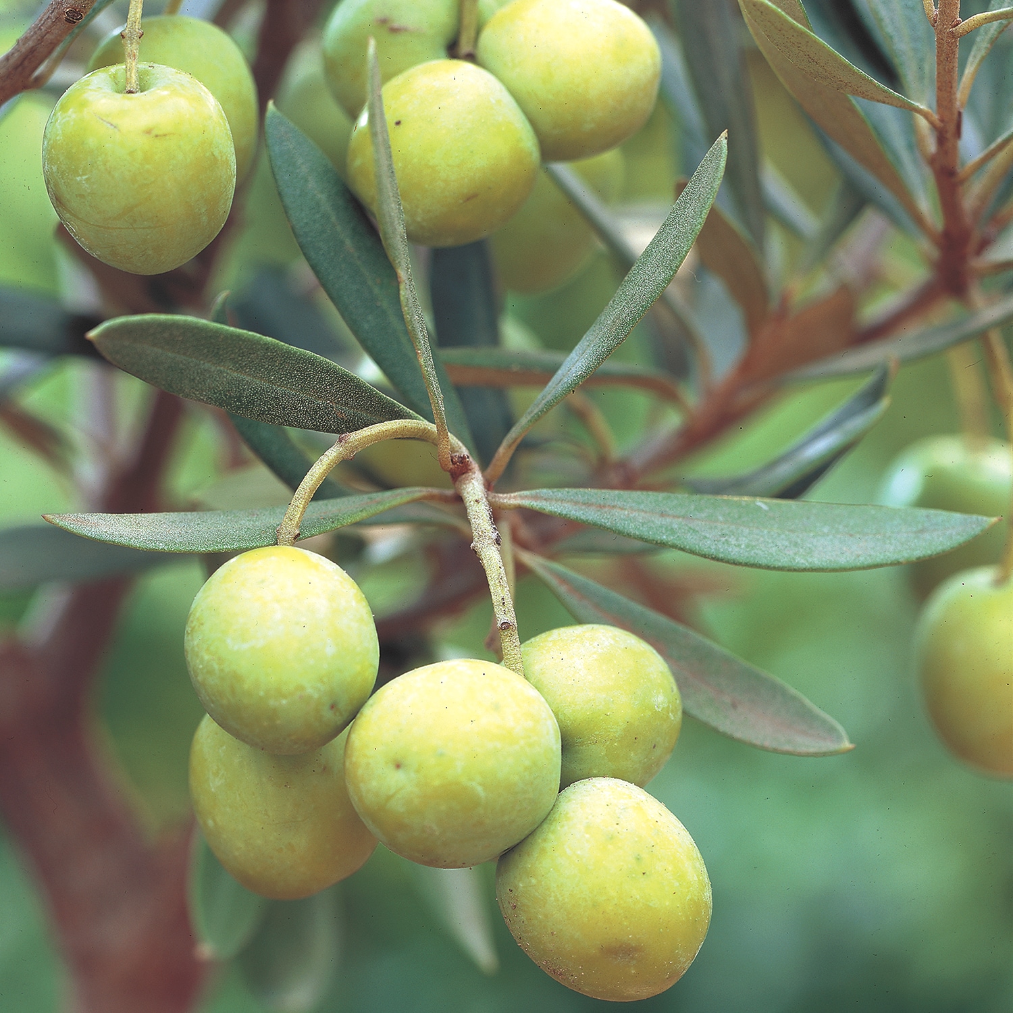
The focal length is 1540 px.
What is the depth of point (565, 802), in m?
0.152
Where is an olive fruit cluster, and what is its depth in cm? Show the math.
Pixel: (445, 770)
Endpoints: (186, 652), (708, 887)
Size in the image = sqrt((708 - 186)^2 + (887 - 652)^2) = 572 px
Real size: about 5.5 cm
Distance = focal length * real size / size in the image = 1540 * 5.5 / 572 = 14.8 cm
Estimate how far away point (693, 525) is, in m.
0.170
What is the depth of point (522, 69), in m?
0.172
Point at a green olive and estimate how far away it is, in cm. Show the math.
Pixel: (608, 893)
Endpoints: (561, 793), (656, 994)
Size in the image = sqrt((656 - 561)^2 + (994 - 793)^2) = 222 px
Real size: about 2.1 cm
Distance = focal length * real size / size in the image = 1540 * 2.1 / 222 = 14.6 cm
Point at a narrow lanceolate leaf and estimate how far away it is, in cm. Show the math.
Pixel: (760, 526)
Endpoints: (496, 498), (982, 530)
Size in the image = sqrt((982 - 496)^2 + (530 - 498)^2) = 487 px
Real size: about 5.4 cm
Distance = focal length * real size / size in the image = 1540 * 5.4 / 487 = 17.1 cm
